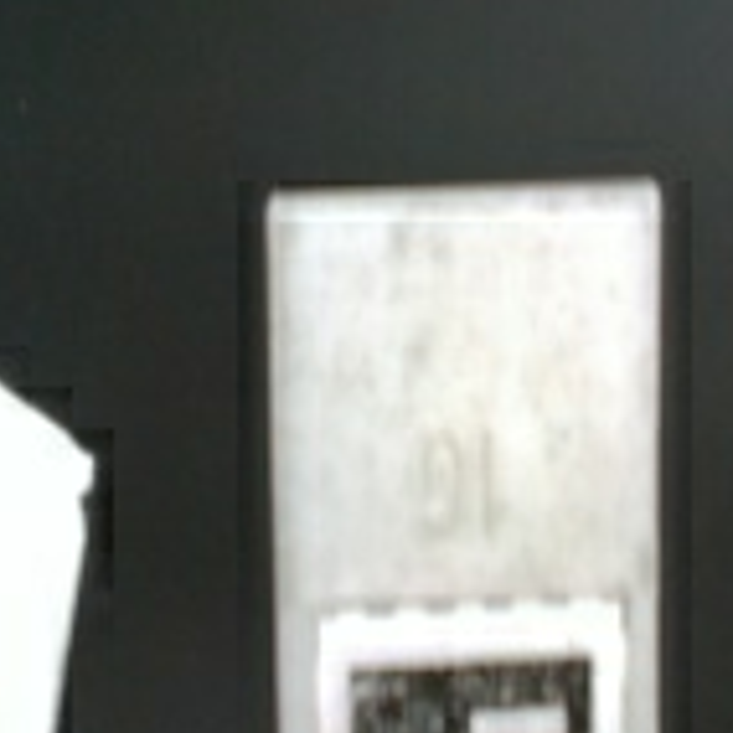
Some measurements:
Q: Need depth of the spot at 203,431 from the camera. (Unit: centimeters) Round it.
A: 14 cm
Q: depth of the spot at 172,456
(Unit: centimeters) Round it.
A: 14 cm
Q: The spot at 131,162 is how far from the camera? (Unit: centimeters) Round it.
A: 14 cm
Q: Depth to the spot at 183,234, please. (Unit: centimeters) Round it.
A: 14 cm
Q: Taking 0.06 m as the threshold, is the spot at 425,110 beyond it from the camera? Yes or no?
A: yes
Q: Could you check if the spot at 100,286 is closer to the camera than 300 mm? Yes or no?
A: yes
